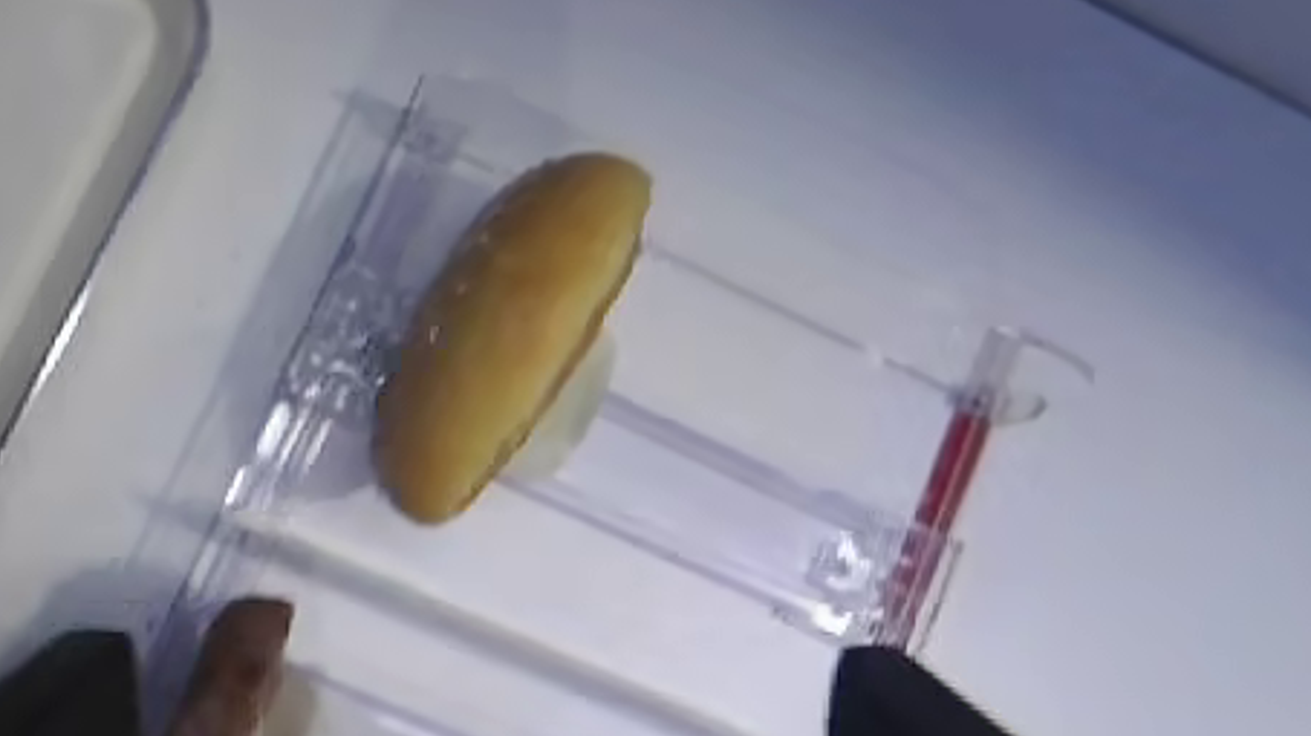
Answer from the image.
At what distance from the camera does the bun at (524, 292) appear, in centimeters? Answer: Approximately 28.2 cm.
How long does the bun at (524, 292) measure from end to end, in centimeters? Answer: Approximately 8.6 cm.
